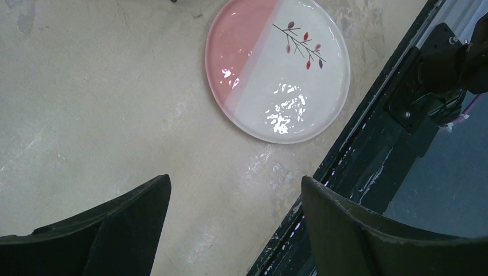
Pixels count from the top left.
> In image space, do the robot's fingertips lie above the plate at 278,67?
Nope
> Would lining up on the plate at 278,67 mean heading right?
Yep
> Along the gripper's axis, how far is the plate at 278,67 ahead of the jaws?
8.4 in
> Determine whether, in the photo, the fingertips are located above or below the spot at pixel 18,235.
Above
